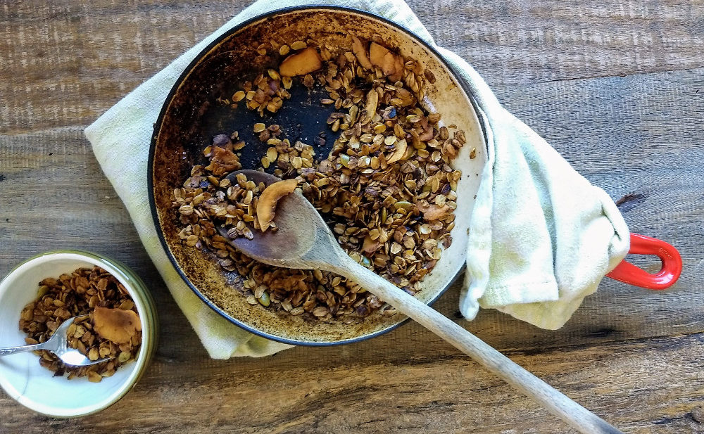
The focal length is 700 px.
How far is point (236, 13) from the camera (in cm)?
56.5
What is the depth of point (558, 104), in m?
0.57
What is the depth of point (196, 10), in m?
0.56
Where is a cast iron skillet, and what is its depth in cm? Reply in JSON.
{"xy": [300, 124], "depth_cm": 54.9}
